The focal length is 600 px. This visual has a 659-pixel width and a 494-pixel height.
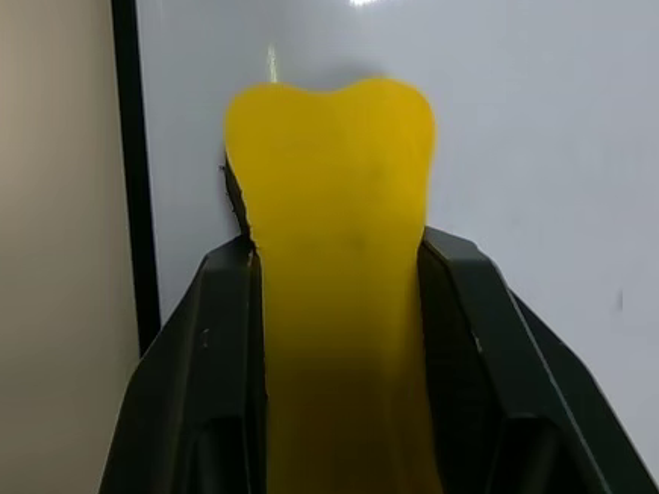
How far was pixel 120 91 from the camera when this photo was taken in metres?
0.094

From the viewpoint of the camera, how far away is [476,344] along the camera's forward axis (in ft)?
0.229

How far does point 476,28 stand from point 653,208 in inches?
1.70

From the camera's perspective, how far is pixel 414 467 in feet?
0.281

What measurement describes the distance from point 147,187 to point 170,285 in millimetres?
17

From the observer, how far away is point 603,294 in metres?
0.108

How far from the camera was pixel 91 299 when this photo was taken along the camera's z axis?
99 millimetres

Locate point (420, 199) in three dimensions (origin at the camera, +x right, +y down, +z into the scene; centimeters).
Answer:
(1.3, -0.7, 8.8)

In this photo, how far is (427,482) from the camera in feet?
0.280

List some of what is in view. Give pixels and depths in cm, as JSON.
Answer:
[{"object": "yellow waisted eraser", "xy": [329, 293], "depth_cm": 8.6}]

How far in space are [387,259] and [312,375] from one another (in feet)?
0.064

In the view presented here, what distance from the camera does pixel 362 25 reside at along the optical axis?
9.7 cm

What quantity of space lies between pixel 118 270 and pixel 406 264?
4.8 centimetres

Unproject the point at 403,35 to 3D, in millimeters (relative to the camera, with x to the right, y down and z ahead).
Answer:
(12, -35, 98)

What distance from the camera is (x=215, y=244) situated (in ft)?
0.326
